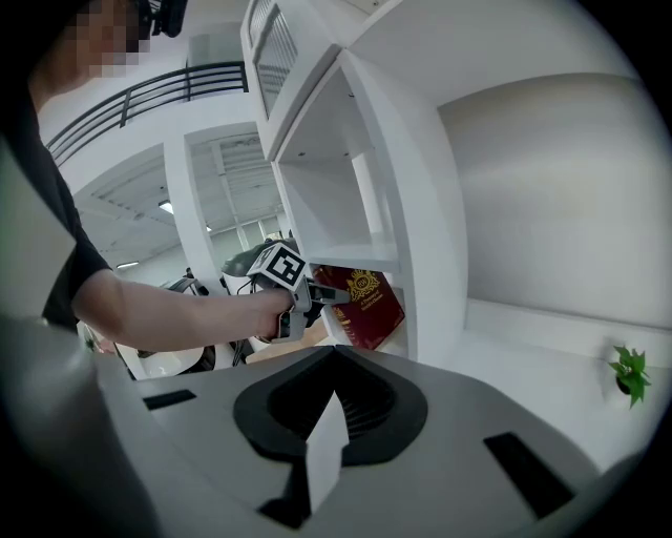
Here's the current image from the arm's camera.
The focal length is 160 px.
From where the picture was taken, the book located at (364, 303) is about 14 in away.
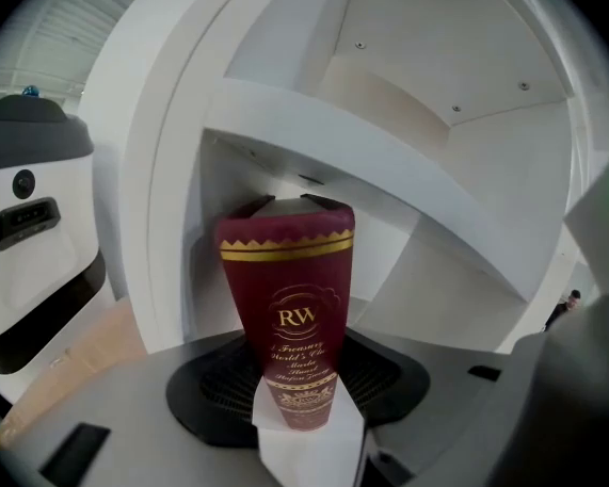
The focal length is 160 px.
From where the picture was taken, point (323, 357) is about 3 in away.
